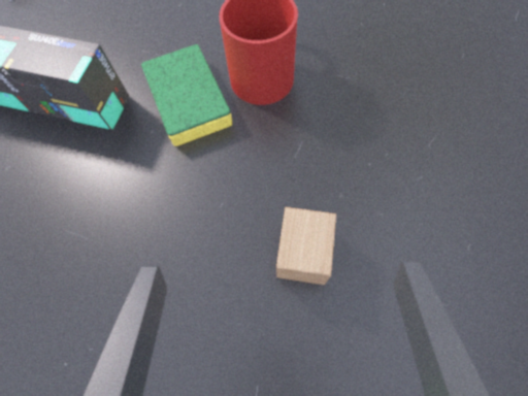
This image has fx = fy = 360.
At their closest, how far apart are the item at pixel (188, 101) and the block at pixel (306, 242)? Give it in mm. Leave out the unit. 134
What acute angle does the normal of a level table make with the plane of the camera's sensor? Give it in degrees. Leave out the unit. 67
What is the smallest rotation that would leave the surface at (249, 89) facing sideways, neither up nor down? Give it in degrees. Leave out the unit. 0
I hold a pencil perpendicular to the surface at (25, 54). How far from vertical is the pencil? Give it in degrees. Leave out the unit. 0
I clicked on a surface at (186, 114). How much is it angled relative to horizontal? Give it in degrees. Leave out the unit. 0
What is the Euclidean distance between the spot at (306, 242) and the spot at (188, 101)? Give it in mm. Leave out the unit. 210
